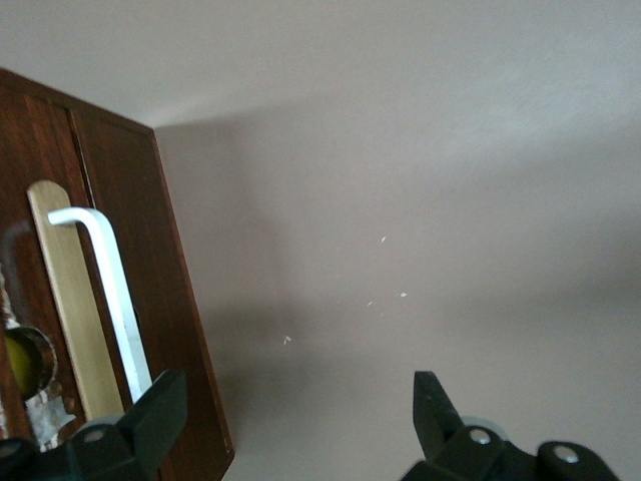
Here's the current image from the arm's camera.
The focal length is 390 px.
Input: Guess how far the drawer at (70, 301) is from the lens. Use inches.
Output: approx. 9.3 inches
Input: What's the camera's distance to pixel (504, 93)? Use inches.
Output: approx. 13.3 inches
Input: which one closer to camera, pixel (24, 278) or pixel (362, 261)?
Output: pixel (24, 278)
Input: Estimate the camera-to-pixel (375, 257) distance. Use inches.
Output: approx. 14.3 inches
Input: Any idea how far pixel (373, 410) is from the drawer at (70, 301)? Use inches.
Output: approx. 10.9 inches
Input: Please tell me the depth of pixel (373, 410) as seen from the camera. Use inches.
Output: approx. 14.8 inches
